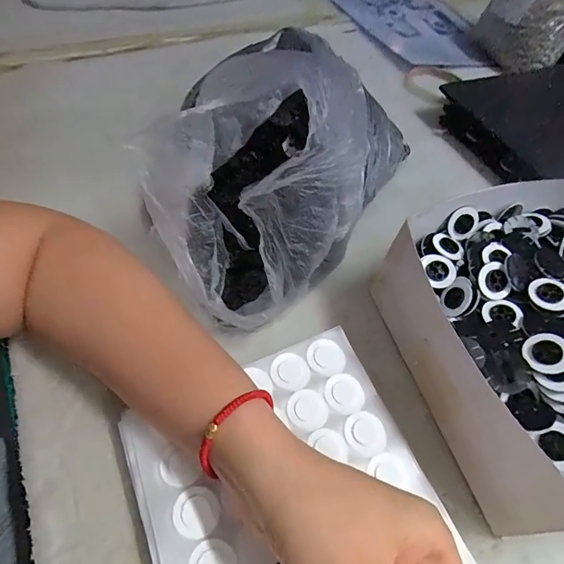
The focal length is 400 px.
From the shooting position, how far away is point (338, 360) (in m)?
0.29

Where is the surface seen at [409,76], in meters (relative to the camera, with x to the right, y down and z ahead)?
(0.181, -0.290, 0.565)

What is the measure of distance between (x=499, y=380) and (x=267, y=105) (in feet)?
0.82

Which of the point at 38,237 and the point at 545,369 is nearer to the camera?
the point at 545,369

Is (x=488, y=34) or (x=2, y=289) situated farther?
(x=488, y=34)

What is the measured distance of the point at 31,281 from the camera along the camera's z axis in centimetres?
28.0

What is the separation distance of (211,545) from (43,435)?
0.14m

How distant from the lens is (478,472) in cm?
25.5

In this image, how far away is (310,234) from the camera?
28.0cm

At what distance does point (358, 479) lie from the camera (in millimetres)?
194

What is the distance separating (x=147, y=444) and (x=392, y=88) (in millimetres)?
554

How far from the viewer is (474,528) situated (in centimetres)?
26.0

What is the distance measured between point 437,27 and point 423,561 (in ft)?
2.50

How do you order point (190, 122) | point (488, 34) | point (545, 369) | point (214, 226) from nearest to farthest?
point (545, 369) → point (190, 122) → point (214, 226) → point (488, 34)

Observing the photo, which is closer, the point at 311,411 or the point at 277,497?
the point at 277,497

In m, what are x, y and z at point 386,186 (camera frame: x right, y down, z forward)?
(0.116, -0.106, 0.442)

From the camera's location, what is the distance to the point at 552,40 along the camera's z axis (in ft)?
1.87

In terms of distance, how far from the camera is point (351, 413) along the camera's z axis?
10.76 inches

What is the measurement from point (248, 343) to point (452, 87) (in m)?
0.42

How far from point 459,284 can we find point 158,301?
216 millimetres

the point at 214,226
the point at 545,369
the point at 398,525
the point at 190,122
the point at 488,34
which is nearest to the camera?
the point at 398,525

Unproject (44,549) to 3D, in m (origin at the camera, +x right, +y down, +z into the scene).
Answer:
(-0.142, 0.160, 0.238)

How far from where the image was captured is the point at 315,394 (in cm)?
27.9
